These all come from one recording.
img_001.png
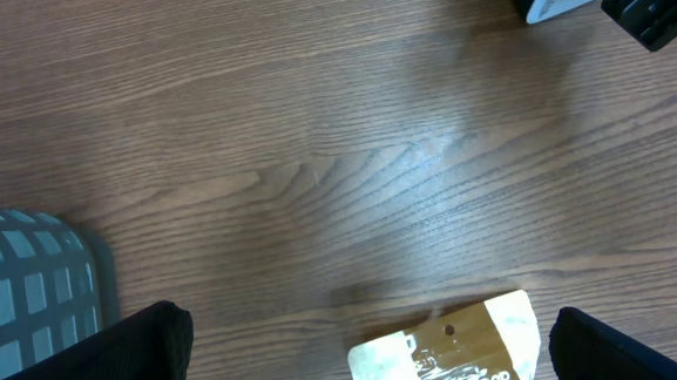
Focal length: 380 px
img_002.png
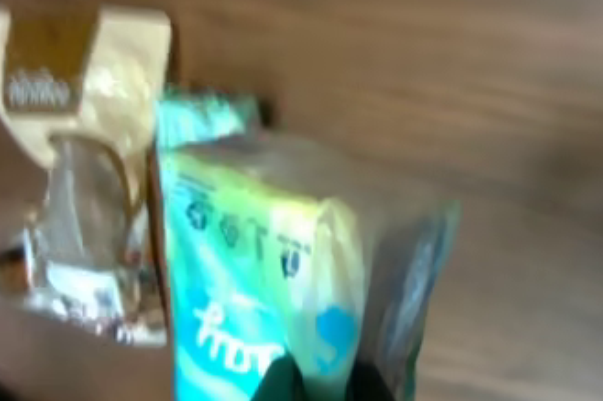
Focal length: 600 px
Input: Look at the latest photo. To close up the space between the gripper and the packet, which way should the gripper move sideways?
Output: Left
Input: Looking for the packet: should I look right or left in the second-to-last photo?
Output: Right
